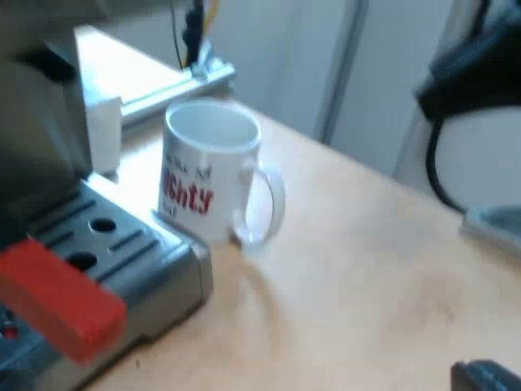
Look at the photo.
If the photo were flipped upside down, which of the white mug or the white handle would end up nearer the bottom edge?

the white mug

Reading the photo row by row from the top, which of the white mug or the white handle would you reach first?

the white mug

